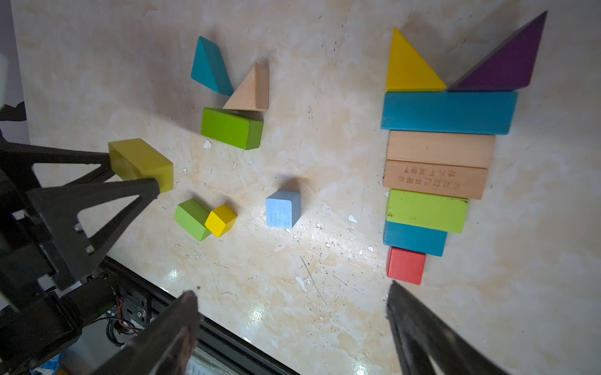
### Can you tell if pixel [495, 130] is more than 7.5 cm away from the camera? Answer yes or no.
yes

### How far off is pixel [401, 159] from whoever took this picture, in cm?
18.9 cm

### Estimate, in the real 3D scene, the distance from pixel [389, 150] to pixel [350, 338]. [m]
0.219 m

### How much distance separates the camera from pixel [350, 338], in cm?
25.8 cm

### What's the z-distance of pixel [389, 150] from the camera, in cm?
19.1 cm

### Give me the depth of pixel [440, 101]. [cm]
17.0 cm

